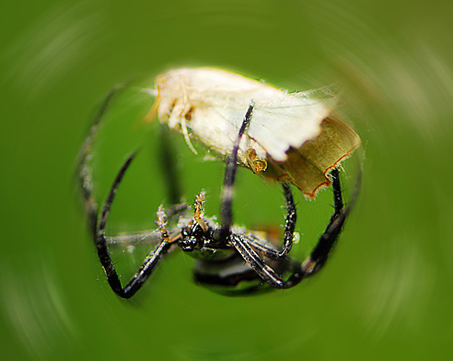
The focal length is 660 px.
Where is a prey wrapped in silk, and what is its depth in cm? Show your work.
Pixel: (272, 126)
Opposite edges: (157, 90), (350, 153)
Apparent size = √((350 − 157)² + (153 − 90)²) = 203 px
Real size ≈ 1.8 cm
Depth = focal length × real size / apparent size = 660 × 1.8 / 203 = 5.9 cm
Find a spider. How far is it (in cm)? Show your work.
Pixel: (213, 238)
Opposite edges: (90, 221), (331, 249)
Apparent size = √((331 − 90)² + (249 − 221)²) = 243 px
Real size ≈ 2.4 cm
Depth = focal length × real size / apparent size = 660 × 2.4 / 243 = 6.5 cm
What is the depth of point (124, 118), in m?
0.065
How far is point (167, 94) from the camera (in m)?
0.061
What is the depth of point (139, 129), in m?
0.065
